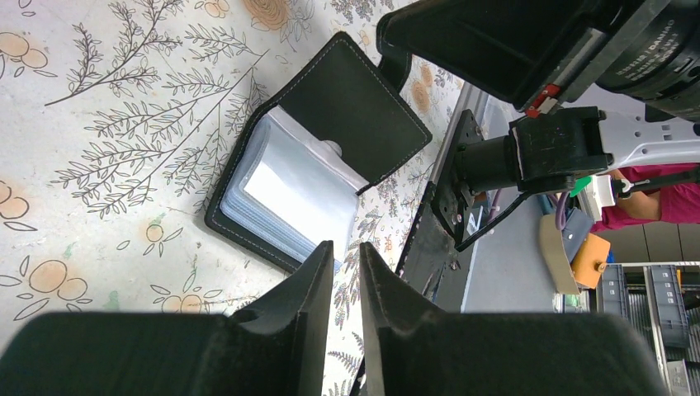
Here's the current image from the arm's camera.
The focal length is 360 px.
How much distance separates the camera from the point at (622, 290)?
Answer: 3.76 meters
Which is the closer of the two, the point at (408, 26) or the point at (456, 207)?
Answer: The point at (408, 26)
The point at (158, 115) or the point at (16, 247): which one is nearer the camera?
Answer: The point at (16, 247)
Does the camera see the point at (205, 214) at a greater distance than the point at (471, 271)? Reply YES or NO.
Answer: NO
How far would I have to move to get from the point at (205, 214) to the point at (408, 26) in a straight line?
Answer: 0.15 meters
